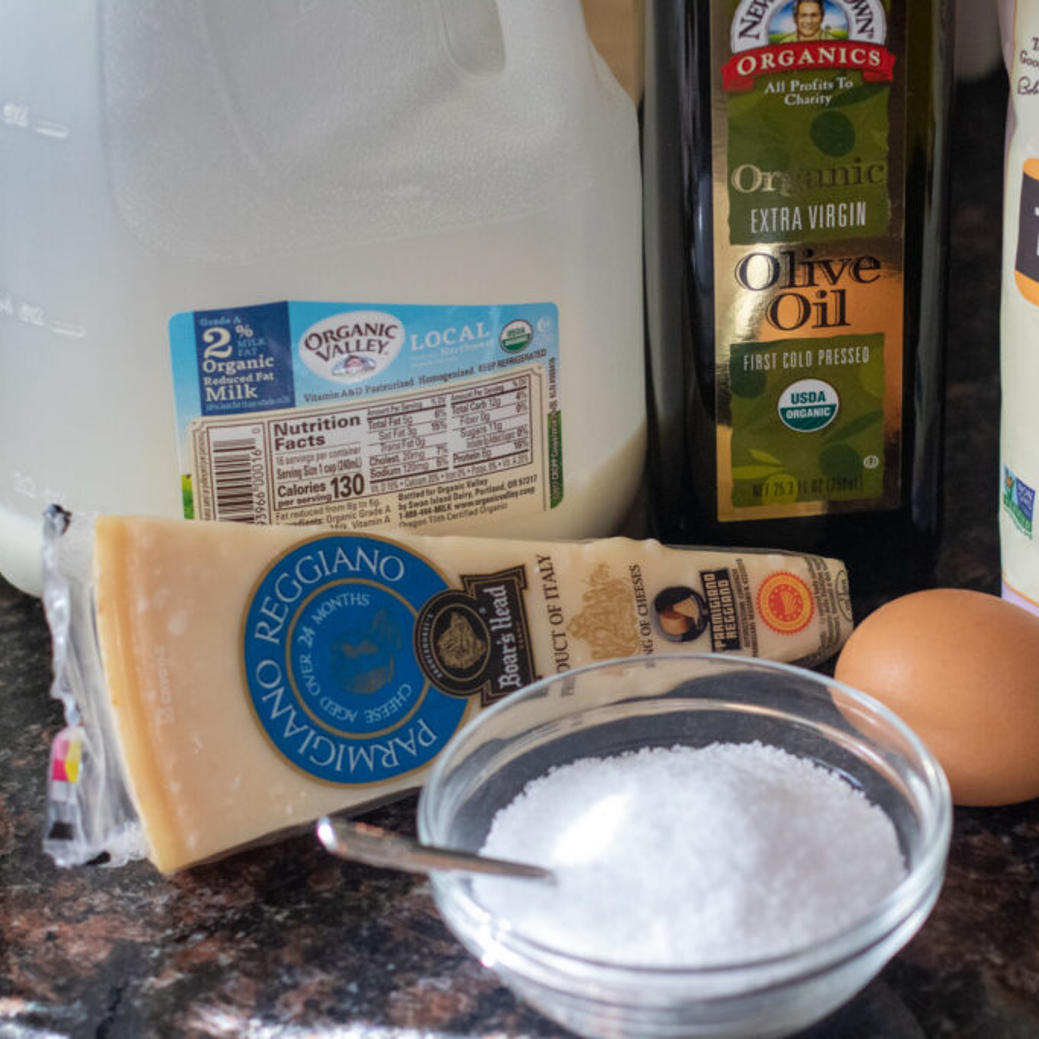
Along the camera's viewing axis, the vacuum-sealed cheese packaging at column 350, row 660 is 538 millimeters out.
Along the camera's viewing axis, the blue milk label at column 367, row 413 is 571 millimeters out.
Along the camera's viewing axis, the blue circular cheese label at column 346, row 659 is 538 millimeters out.
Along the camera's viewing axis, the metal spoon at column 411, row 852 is 467 millimeters out.
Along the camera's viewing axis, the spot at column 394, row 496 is 582 millimeters out.
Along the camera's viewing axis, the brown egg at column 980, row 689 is 529 millimeters out.
